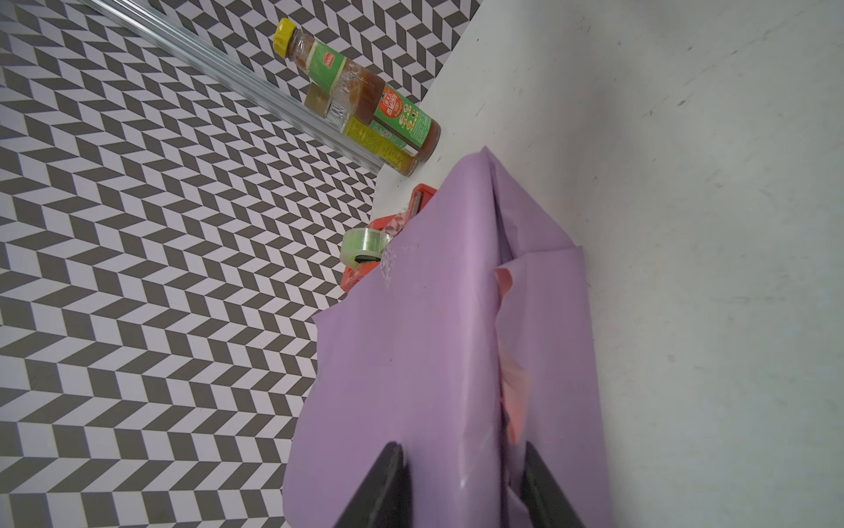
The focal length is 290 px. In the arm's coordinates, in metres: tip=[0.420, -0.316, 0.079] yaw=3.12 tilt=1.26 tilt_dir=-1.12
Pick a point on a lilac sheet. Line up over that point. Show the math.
Lilac sheet: at (405, 386)
Going straight down, the gripper lands at: (441, 448)
Error right in the image ≈ -0.019 m
Error up in the image ≈ 0.021 m
Image right, in the arm's axes = (cos(yaw), sin(yaw)) = (cos(3.12), sin(3.12)) = (-1.000, 0.022)
Image up, in the arm's axes = (-sin(yaw), cos(yaw)) = (-0.022, -1.000)
Move = error right × image right + error up × image up = -0.019 × (-1.000, 0.022) + 0.021 × (-0.022, -1.000) = (0.019, -0.021) m
Target = tip + move = (0.420, -0.316) + (0.019, -0.021) = (0.439, -0.337) m
Length of the move = √(0.019² + (-0.021)²) = 0.028 m
Lined up already (within 0.02 m)? 0.028 ≥ 0.02, so no
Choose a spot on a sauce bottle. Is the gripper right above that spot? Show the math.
Sauce bottle: at (358, 90)
Going straight down, the gripper lands at: (441, 448)
Error right in the image ≈ -0.126 m
Error up in the image ≈ 0.362 m
Image right, in the arm's axes = (cos(yaw), sin(yaw)) = (cos(3.12), sin(3.12)) = (-1.000, 0.022)
Image up, in the arm's axes = (-sin(yaw), cos(yaw)) = (-0.022, -1.000)
Move = error right × image right + error up × image up = -0.126 × (-1.000, 0.022) + 0.362 × (-0.022, -1.000) = (0.118, -0.365) m
Target = tip + move = (0.420, -0.316) + (0.118, -0.365) = (0.538, -0.681) m
Length of the move = √(0.118² + (-0.365)²) = 0.384 m
Lined up (within 0.02 m)? 0.384 ≥ 0.02, so no
